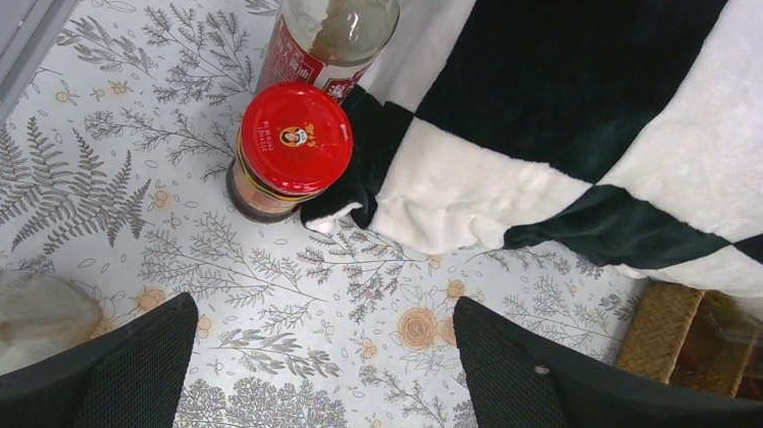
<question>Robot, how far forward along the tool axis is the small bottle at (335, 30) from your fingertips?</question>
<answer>Approx. 6.0 in</answer>
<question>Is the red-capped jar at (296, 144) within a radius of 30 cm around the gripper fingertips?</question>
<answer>Yes</answer>
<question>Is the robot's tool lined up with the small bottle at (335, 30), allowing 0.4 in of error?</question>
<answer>No</answer>
